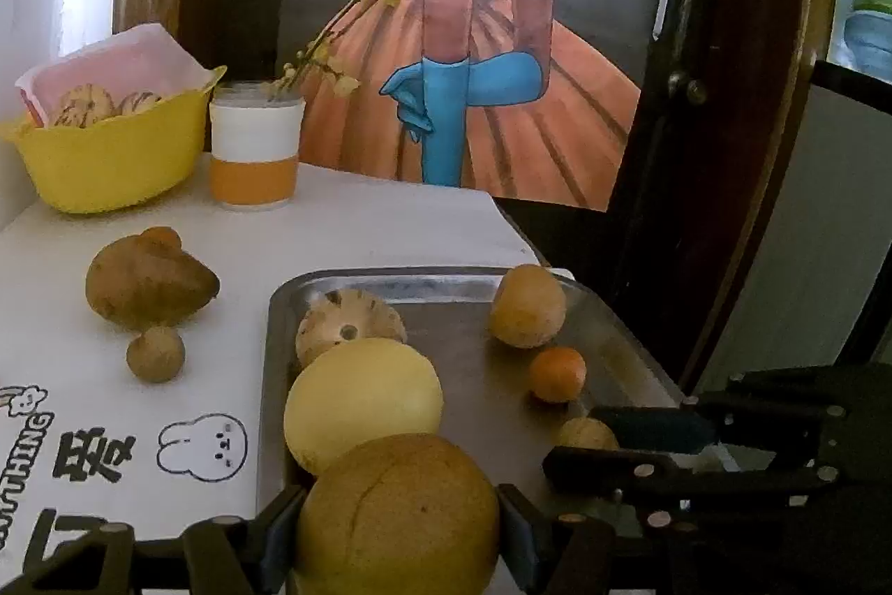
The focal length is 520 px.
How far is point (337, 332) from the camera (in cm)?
22.7
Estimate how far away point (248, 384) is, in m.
0.24
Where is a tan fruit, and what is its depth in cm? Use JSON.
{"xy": [528, 306], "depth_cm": 26.5}
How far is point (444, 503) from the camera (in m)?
0.12
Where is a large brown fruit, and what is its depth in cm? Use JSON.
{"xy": [395, 533], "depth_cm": 11.7}
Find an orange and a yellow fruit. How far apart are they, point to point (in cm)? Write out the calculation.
Orange: at (557, 373), depth ≈ 24.0 cm
Yellow fruit: at (363, 403), depth ≈ 17.7 cm
Difference across the image ≈ 8.8 cm
Depth difference = 24.0 - 17.7 = 6.3 cm
Total distance = √(difference across the image² + depth difference²) = √(8.8² + 6.3²) = 10.8 cm
